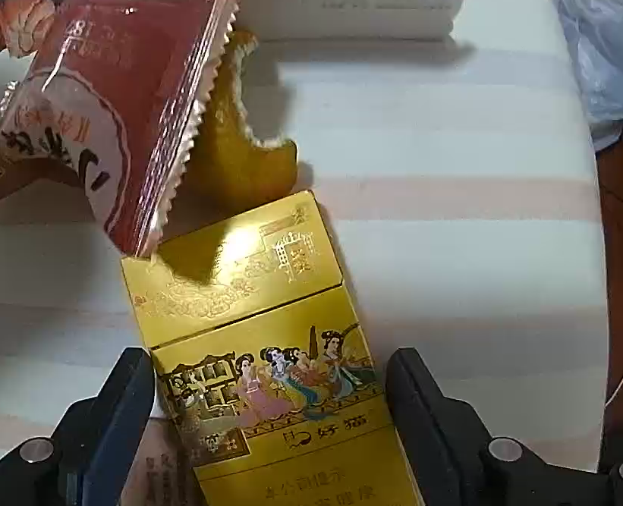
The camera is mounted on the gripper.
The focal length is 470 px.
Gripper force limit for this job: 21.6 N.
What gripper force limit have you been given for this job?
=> My gripper force limit is 21.6 N.
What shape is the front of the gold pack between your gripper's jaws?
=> It's rectangular.
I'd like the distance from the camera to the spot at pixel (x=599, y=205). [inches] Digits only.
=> 5.0
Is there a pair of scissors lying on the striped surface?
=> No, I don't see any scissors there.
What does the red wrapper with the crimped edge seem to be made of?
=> It seems to be made of shiny plastic film.
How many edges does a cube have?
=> A cube has 12 edges.
